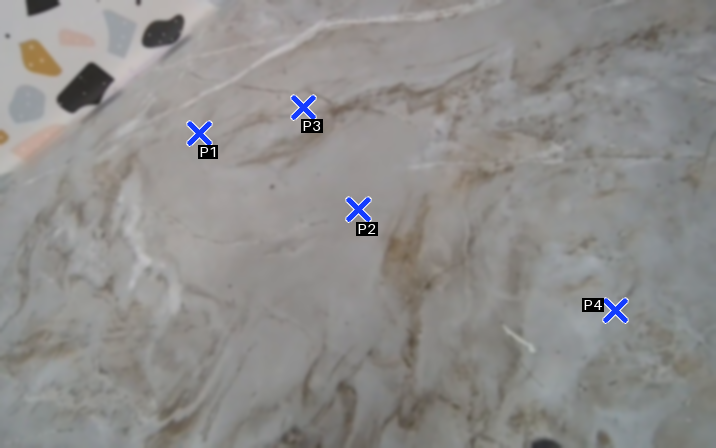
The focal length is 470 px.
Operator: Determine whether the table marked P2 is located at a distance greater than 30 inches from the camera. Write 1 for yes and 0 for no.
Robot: 0
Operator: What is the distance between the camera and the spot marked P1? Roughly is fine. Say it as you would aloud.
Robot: fifteen inches
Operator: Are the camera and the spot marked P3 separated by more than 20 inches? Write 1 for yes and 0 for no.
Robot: 0
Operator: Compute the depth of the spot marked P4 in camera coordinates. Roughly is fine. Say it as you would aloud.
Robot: ten inches
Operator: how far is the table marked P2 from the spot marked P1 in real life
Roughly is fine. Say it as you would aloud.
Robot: six inches
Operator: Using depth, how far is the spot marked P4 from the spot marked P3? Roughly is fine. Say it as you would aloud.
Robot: nine inches
